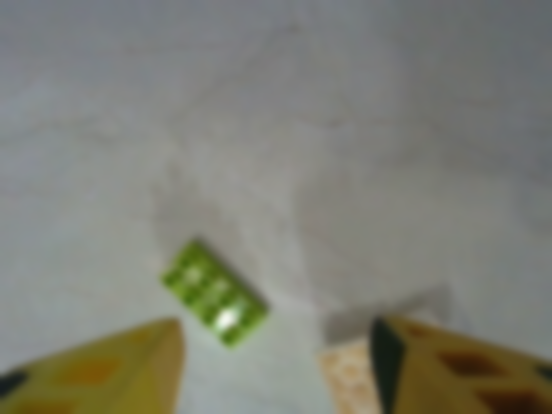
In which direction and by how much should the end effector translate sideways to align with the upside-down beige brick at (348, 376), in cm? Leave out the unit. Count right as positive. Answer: +3.9
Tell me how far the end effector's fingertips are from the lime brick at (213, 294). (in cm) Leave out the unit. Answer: 11.4
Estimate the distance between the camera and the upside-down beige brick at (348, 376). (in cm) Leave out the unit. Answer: 17.8
